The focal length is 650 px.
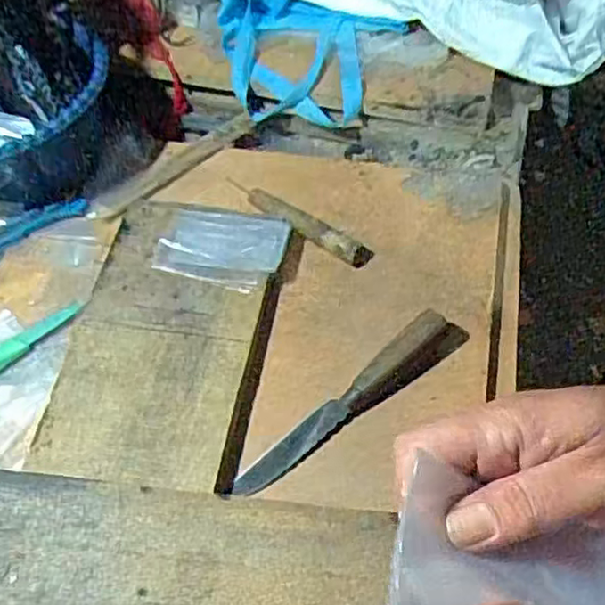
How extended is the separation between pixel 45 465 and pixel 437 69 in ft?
2.036

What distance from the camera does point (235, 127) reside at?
0.826 metres

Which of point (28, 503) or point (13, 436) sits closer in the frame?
point (28, 503)

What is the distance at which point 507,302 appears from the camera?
653mm

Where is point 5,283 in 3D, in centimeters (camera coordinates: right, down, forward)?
(-29.1, -1.2, 68.1)

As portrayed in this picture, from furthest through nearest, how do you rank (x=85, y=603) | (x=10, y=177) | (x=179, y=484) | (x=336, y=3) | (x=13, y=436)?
(x=336, y=3) > (x=10, y=177) > (x=13, y=436) > (x=179, y=484) > (x=85, y=603)

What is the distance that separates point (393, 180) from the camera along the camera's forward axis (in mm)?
744

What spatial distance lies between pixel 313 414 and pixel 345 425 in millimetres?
30

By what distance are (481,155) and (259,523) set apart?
1.695 ft

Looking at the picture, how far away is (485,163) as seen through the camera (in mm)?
783

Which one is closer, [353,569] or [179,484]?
[353,569]

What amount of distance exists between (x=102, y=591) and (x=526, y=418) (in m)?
0.347

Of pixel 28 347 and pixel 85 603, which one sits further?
pixel 28 347

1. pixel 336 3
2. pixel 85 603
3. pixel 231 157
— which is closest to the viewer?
pixel 85 603

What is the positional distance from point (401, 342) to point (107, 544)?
0.294 m

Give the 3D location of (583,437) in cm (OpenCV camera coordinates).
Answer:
(10.5, 5.1, 23.0)

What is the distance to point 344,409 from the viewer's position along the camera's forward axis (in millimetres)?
565

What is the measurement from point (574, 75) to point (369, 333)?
469 millimetres

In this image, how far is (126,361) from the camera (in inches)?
23.46

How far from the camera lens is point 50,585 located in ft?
1.471

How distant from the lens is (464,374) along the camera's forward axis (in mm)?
588

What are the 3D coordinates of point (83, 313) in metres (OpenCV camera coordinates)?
(-0.203, 0.016, 0.634)

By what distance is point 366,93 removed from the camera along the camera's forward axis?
2.627 ft
